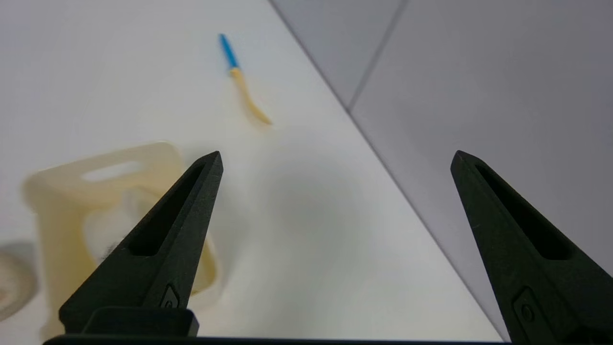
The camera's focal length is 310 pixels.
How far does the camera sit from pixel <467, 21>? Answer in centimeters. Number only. 24.9
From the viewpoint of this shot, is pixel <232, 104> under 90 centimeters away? yes
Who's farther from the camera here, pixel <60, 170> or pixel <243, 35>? pixel <243, 35>
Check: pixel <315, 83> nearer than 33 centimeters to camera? no
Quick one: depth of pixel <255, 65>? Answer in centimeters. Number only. 45.9
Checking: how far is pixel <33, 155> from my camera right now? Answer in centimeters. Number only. 32.7
